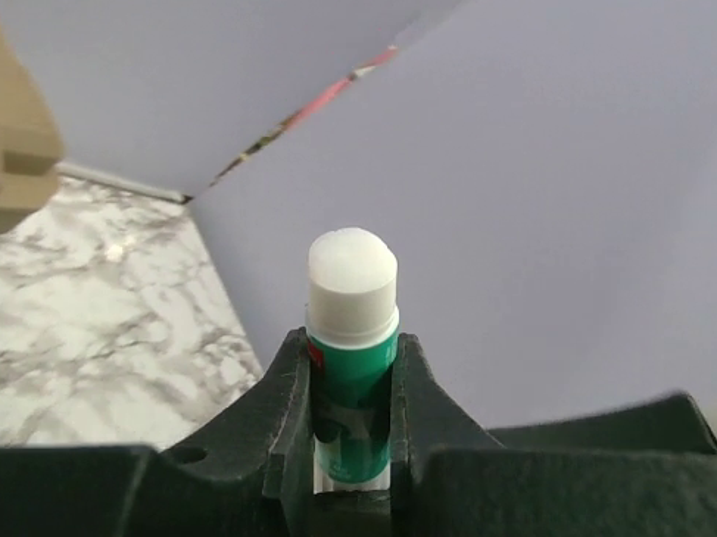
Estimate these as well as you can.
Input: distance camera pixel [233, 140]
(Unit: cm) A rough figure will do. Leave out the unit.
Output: 87
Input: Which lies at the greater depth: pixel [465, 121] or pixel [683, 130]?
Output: pixel [465, 121]
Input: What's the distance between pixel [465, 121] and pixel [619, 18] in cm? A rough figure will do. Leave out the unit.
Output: 23
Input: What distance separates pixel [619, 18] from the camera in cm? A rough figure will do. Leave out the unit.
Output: 72
